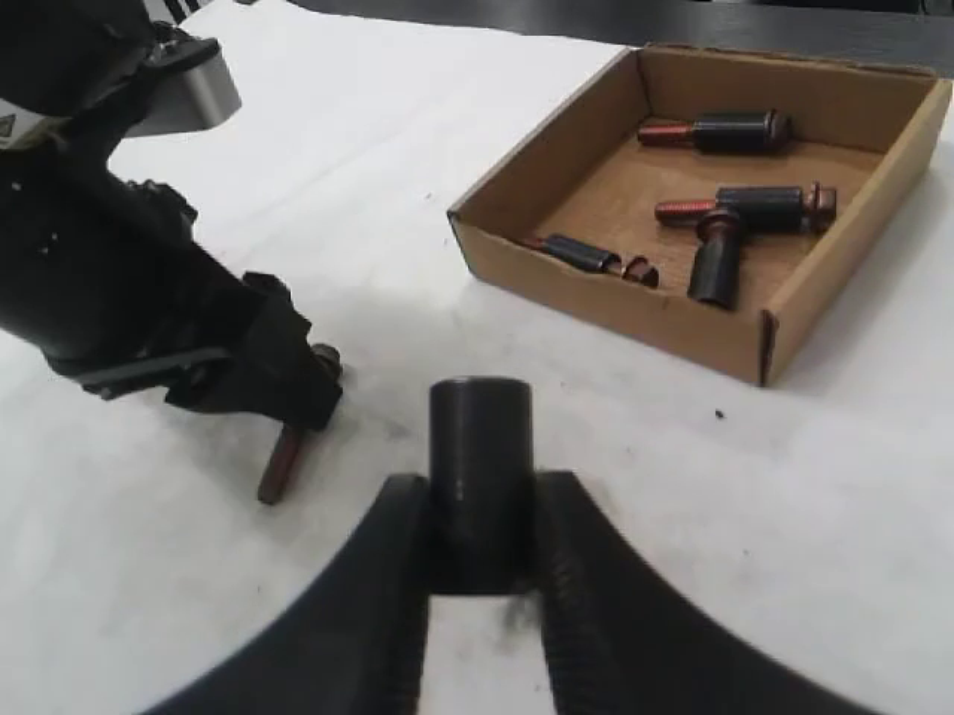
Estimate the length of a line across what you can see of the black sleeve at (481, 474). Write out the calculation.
Actual size: about 3.3 cm
Opposite edges: (481, 377), (481, 593)
Apparent size = 593 - 377 = 216 px
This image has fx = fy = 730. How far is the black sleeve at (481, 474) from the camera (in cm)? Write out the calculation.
Distance from the camera = focal length * actual size / apparent size = 730 * 3.3 / 216 = 11.2 cm
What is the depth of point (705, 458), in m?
0.255
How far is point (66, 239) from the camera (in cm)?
22.0
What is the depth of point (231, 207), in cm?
47.0
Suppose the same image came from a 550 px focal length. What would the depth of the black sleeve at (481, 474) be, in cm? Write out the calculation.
Distance from the camera = focal length * actual size / apparent size = 550 * 3.3 / 216 = 8.4 cm
